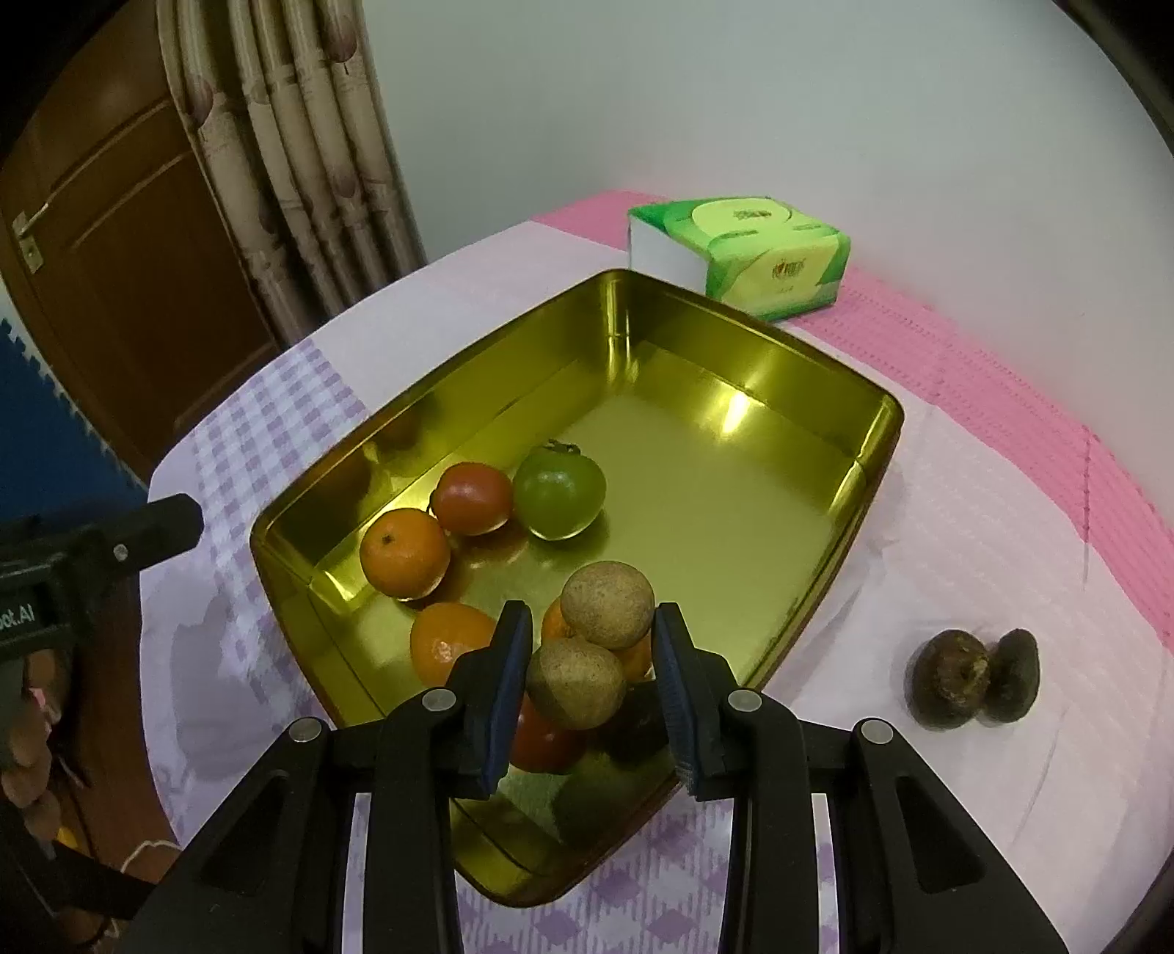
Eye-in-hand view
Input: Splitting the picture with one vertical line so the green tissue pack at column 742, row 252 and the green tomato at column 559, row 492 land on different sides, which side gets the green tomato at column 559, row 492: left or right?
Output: Left
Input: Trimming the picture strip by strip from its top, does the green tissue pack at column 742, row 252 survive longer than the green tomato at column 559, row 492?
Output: No
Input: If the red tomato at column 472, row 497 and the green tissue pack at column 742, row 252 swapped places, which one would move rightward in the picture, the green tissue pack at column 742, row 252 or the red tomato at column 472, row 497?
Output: The red tomato
